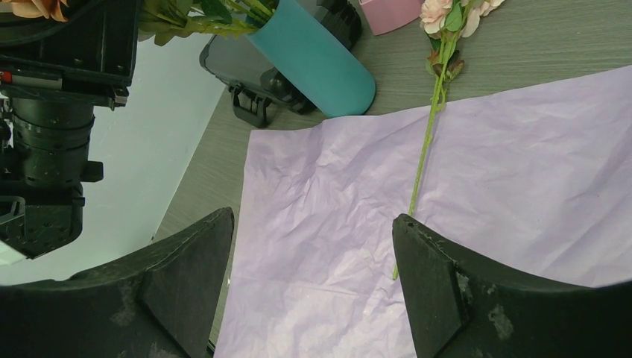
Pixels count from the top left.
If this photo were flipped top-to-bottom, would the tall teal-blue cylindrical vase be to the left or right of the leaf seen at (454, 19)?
Left.
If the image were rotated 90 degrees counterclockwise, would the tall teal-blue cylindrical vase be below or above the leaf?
Below.
